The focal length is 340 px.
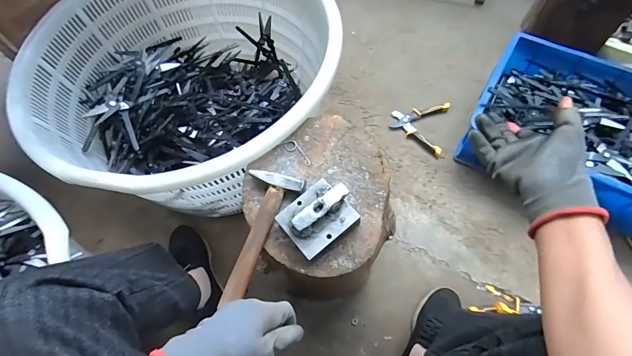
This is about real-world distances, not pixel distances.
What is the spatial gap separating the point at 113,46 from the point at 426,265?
94.3cm

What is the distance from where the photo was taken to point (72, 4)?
2.522 ft

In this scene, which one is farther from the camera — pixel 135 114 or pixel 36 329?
pixel 135 114

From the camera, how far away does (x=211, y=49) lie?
1020 millimetres

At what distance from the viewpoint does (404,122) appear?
36.98 inches

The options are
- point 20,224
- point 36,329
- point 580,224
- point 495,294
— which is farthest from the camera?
point 495,294

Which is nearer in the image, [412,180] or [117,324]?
[117,324]

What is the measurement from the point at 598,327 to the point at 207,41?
1055 millimetres

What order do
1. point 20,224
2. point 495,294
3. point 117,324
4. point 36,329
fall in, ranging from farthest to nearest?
1. point 495,294
2. point 20,224
3. point 117,324
4. point 36,329

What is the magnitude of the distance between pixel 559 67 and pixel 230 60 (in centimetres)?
88.1

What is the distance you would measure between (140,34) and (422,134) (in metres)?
0.809

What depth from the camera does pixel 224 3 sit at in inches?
36.39

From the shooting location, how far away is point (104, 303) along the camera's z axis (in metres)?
0.383

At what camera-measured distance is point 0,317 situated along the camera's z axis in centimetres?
31.4

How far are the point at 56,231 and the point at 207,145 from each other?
0.340 metres

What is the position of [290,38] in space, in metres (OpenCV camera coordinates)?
(-0.069, -0.375, 0.915)

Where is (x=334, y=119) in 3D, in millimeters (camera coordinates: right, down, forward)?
(33, -102, 588)

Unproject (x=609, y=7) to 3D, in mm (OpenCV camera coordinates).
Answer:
(729, -424, 846)

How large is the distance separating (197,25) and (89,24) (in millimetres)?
267

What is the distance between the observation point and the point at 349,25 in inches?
45.03

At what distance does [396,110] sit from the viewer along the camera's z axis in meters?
0.965

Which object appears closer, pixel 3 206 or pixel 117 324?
pixel 117 324

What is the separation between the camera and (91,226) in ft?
2.942
